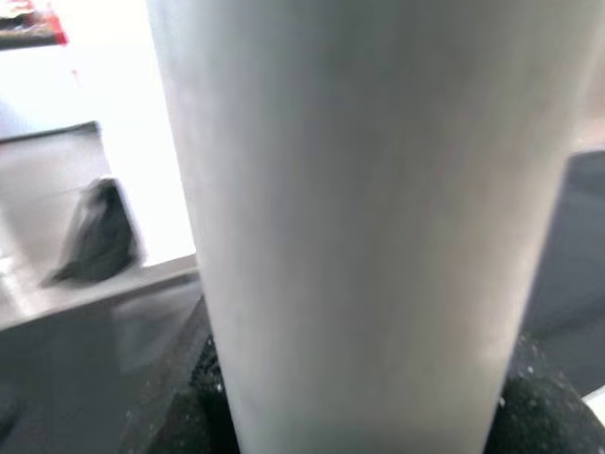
Q1. Need to know if pixel x=537, y=45 is further from the camera than pixel x=222, y=372. Write 1 for yes and 0 for no.
A1. 0

Q2. How far into the scene is pixel x=342, y=380, counting from the camera (inches)? No need to be exact.
A2. 2 inches

Q3. Pixel x=532, y=178 is how far from the camera (inches)? No need to be exact.
A3. 2 inches

Q4. The leg at x=370, y=218 and pixel x=537, y=45: distance (inches)? No need to be exact.
A4. 1 inch

